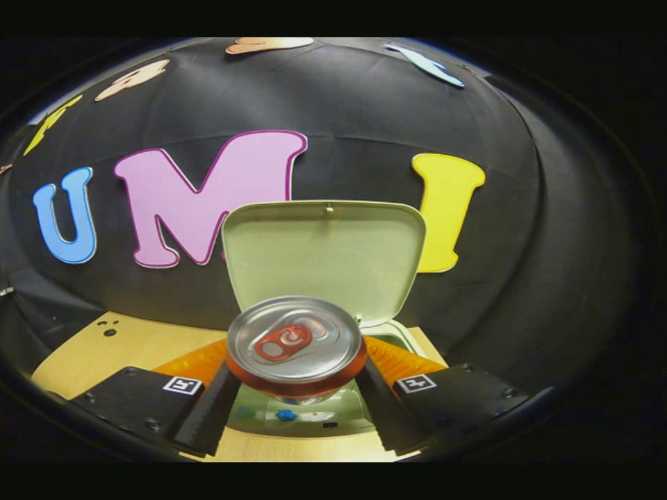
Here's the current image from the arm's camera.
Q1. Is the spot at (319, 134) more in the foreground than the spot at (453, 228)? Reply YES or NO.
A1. YES

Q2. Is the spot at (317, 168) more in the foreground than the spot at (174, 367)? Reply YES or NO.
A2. NO

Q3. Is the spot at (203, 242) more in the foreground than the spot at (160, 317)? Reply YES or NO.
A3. YES

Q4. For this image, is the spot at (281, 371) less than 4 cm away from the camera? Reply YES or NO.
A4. NO

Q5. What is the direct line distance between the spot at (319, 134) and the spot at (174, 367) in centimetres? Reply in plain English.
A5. The distance separating the spot at (319, 134) and the spot at (174, 367) is roughly 35.1 cm.

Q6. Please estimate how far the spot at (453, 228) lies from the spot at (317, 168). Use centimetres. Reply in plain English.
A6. The distance separating the spot at (453, 228) and the spot at (317, 168) is roughly 31.2 cm.

